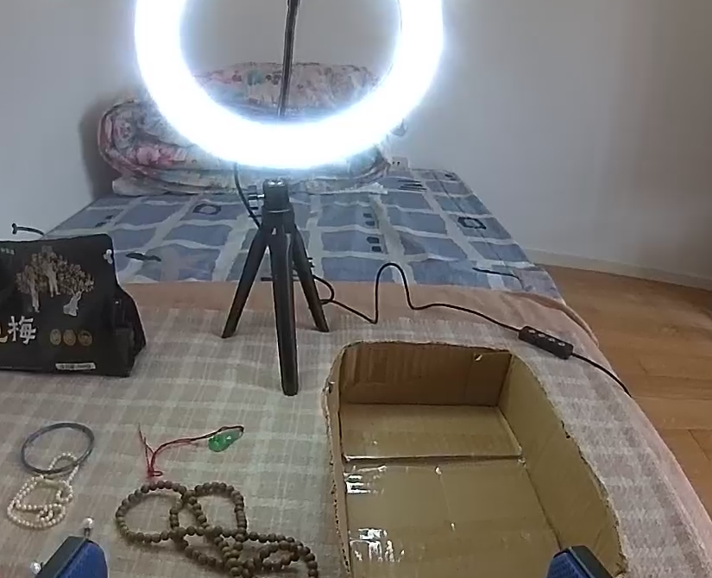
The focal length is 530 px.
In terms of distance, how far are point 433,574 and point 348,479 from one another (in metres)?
0.108

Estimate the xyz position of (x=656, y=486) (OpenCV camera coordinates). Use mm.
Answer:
(274, 163, 397)

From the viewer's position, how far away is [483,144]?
1.769 m

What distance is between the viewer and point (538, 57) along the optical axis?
163.7 cm

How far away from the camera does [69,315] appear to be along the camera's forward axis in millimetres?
489

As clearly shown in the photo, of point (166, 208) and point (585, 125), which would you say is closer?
point (166, 208)

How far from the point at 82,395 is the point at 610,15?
6.359 ft

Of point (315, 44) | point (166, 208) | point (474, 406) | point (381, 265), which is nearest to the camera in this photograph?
point (474, 406)

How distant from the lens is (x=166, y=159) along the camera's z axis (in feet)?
4.063

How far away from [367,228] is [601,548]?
2.789 feet

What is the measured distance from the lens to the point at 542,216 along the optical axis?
6.115ft

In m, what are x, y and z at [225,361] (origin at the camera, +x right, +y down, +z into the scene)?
(-0.139, 0.075, 0.550)

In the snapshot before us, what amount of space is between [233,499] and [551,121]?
1740mm

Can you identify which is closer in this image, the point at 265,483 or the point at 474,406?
the point at 265,483

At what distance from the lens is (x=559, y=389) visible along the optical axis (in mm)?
534

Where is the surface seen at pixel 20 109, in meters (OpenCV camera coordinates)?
(-0.667, -0.402, 0.890)

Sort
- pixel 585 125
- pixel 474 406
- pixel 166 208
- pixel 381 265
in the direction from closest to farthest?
1. pixel 474 406
2. pixel 381 265
3. pixel 166 208
4. pixel 585 125

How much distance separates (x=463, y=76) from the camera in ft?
5.492

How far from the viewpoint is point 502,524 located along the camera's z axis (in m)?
0.352

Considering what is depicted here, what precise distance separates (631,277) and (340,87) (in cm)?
140.3

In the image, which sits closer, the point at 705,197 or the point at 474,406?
the point at 474,406

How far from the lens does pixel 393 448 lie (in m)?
0.423

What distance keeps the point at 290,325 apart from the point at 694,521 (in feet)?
1.403
